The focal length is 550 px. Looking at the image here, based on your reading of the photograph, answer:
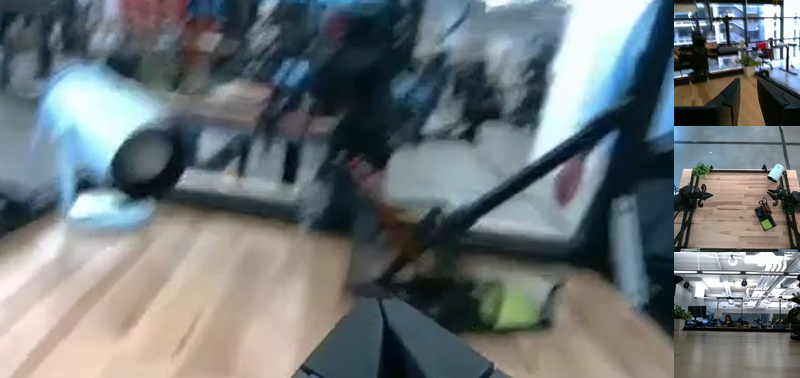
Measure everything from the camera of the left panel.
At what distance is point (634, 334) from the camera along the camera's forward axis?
58.6 centimetres

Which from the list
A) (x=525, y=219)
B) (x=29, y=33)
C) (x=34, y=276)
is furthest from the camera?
(x=29, y=33)

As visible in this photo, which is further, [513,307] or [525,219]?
[525,219]

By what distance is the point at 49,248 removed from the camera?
1.881 feet

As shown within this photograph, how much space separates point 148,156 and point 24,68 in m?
4.887

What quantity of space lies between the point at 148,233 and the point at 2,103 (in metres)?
4.972

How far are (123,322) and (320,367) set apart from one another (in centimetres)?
43.1

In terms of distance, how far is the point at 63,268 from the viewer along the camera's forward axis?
21.06 inches

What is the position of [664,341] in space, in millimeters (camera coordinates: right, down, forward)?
(358, 167, 583)

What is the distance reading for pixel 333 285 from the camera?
592mm

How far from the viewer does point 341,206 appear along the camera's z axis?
0.761 meters

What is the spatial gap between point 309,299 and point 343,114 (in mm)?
212

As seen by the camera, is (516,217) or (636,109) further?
(516,217)

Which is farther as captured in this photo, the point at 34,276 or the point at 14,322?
the point at 34,276

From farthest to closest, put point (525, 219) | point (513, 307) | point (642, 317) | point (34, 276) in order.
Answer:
point (525, 219), point (642, 317), point (513, 307), point (34, 276)

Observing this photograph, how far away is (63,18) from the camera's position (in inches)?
184.61

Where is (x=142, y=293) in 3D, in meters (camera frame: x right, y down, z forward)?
(-0.183, 0.099, 0.509)

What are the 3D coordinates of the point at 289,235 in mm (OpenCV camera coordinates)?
(-63, 62, 730)

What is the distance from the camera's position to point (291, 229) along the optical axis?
2.475ft

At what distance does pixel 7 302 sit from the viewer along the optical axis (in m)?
0.456

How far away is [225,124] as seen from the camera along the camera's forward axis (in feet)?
5.844

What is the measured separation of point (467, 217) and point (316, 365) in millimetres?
678

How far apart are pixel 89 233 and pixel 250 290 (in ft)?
0.719
